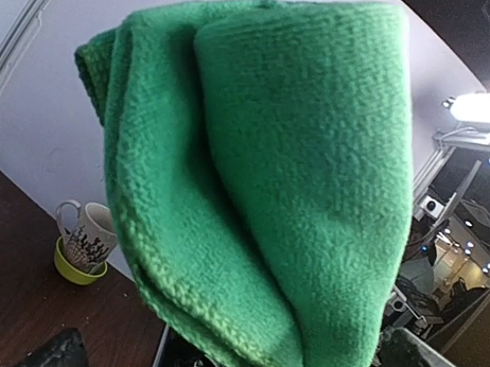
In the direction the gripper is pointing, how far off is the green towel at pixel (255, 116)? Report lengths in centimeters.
The green towel at pixel (255, 116): 1.5 centimeters.

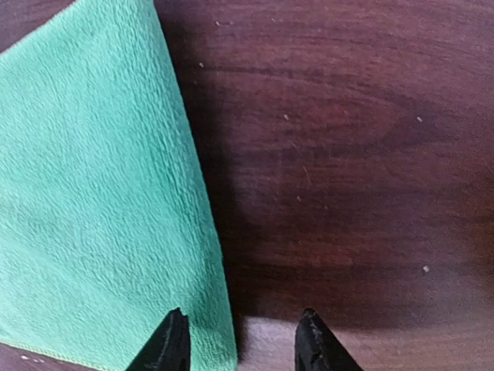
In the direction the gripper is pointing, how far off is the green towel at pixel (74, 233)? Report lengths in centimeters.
The green towel at pixel (74, 233): 3.1 centimeters.

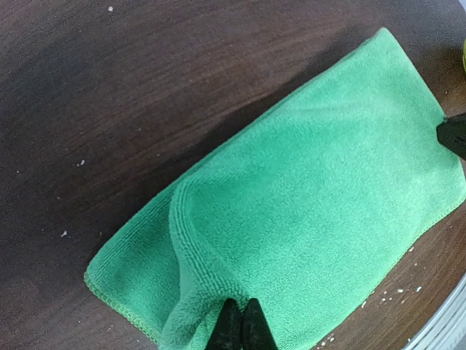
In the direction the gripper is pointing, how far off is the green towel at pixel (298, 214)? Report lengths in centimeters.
The green towel at pixel (298, 214): 5.8 centimeters.

